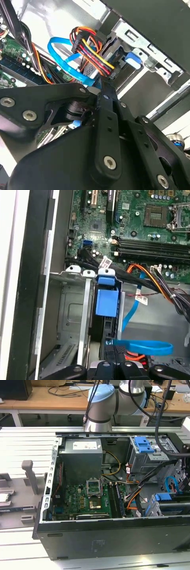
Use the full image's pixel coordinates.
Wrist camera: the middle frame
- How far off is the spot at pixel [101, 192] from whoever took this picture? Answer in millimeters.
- 324 millimeters.
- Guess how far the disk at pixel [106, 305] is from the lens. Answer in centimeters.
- 17.7 centimeters.
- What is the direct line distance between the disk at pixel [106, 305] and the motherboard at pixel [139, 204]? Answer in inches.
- 9.4 inches.
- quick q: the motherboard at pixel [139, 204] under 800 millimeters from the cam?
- Yes.
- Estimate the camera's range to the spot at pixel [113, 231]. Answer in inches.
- 12.7 inches.
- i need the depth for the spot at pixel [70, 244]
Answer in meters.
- 0.315 meters.
